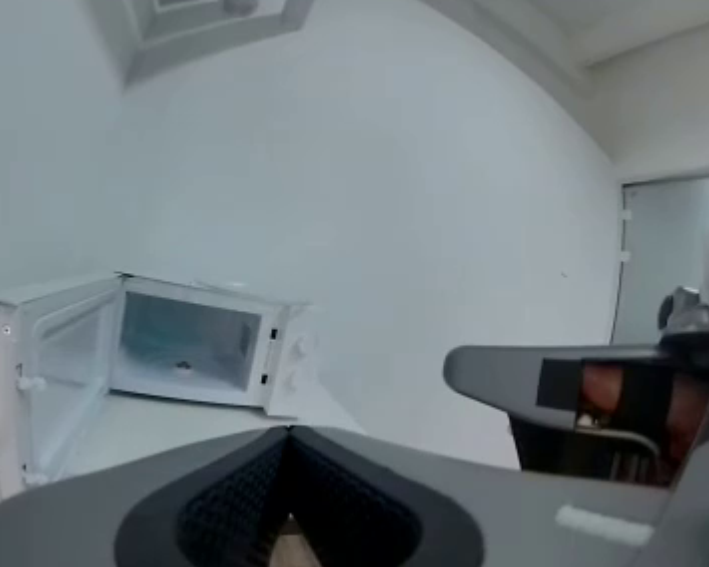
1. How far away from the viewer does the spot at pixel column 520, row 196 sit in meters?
1.529 m
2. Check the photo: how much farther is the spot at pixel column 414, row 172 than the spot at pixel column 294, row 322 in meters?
0.608 m
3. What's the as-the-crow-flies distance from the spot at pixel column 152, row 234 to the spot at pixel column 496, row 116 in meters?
1.675 m
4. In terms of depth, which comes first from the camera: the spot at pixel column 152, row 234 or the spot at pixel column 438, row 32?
the spot at pixel column 152, row 234
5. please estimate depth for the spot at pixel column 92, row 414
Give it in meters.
0.361 m
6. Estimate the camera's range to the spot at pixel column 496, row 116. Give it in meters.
1.442 m
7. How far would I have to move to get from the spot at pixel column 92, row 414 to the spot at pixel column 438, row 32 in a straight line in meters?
1.935 m
